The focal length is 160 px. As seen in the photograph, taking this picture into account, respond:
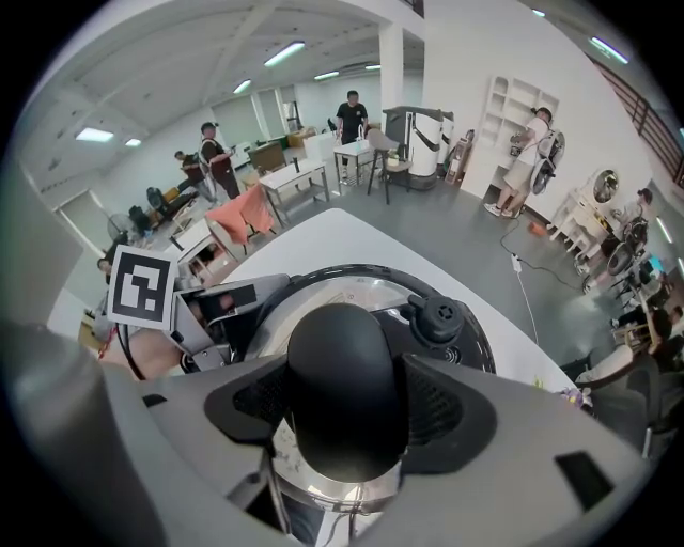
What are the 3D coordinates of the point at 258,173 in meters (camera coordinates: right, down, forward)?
(-1.810, -2.111, 2.759)

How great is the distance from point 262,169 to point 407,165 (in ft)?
9.208

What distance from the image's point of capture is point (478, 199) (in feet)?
6.580

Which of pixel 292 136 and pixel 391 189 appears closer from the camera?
pixel 391 189

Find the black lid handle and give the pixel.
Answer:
(436,317)

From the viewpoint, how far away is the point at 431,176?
1.961 meters

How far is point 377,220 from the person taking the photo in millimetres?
1801

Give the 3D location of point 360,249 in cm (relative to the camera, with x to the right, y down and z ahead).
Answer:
(4.5, -8.4, 50.2)

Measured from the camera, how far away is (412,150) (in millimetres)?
1691

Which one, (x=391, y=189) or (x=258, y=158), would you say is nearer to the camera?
(x=391, y=189)

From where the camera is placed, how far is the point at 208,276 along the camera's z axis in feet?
5.180

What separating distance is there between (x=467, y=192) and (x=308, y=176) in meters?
2.466

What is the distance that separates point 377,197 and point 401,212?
43.8cm

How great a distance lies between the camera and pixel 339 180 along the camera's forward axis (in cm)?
250.5

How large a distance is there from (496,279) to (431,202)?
4.245ft

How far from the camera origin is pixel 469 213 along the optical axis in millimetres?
1815

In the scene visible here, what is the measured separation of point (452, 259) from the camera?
1431mm

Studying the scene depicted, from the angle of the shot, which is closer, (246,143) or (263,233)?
(263,233)
